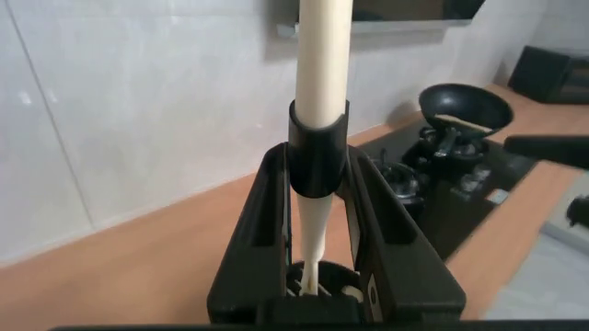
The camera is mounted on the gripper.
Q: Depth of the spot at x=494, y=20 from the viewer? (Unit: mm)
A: About 1272 mm
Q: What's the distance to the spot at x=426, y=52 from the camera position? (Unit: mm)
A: About 1066 mm
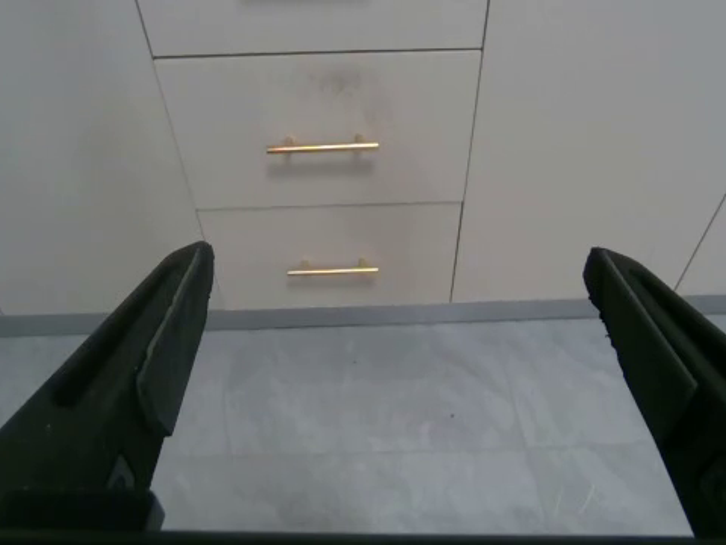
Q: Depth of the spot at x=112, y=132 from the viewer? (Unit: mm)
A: About 647 mm
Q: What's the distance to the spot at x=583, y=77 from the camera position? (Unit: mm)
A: About 615 mm
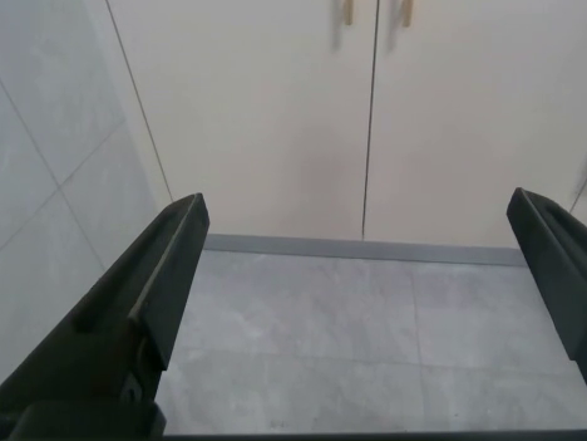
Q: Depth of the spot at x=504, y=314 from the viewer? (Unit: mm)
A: About 847 mm
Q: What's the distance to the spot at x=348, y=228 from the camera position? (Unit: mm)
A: About 863 mm
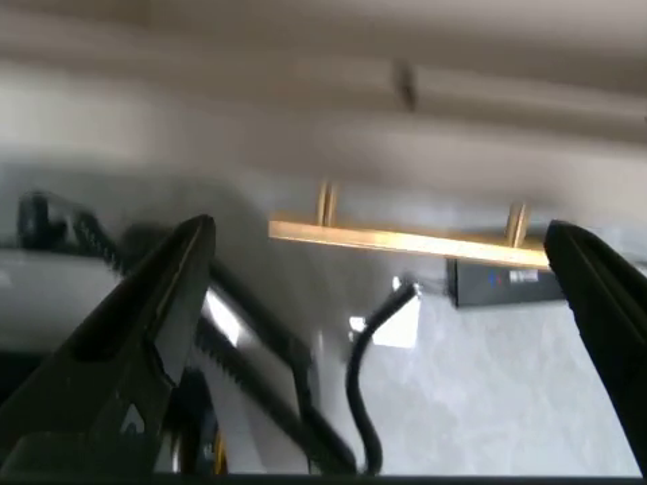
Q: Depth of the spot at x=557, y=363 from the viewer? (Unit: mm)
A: About 676 mm
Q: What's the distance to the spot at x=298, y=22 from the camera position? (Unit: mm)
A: About 261 mm
